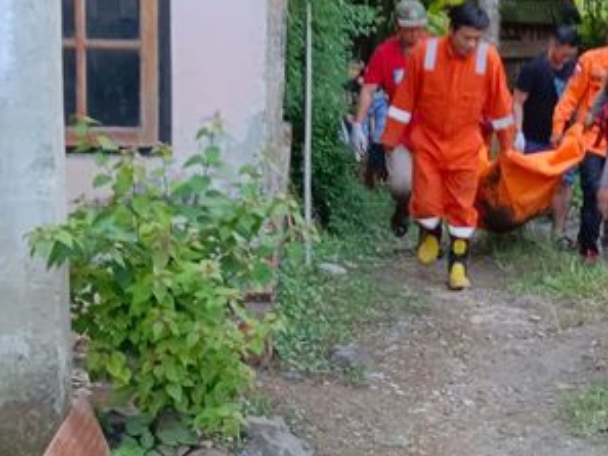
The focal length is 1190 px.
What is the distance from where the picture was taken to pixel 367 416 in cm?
494

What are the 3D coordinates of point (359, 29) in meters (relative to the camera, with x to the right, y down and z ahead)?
(0.42, -1.54, 9.22)

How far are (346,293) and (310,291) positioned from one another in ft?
0.99

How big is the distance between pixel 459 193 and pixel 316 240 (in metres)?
0.90

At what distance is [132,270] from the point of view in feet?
12.8

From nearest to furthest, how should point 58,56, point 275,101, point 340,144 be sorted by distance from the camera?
point 58,56 < point 275,101 < point 340,144

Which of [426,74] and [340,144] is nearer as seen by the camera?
[426,74]

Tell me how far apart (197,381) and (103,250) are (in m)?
0.57

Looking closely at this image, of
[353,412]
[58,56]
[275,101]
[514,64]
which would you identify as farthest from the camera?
[514,64]

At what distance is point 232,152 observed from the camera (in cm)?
555

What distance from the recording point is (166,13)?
5.58 meters

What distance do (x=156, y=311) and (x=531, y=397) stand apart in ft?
7.00

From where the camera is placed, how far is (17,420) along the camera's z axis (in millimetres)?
3767

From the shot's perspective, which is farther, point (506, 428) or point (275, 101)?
point (275, 101)

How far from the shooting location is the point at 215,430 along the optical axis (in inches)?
163

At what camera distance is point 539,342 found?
609 cm

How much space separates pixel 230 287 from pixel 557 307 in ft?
10.1

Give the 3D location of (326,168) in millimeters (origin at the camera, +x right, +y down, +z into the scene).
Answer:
(163, -422, 8533)

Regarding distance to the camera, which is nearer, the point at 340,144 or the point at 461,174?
the point at 461,174

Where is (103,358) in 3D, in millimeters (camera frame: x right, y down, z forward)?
(-625, 409, 3961)

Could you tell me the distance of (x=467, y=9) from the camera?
6757 millimetres

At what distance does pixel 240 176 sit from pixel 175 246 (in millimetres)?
1499

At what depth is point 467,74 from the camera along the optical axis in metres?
6.96
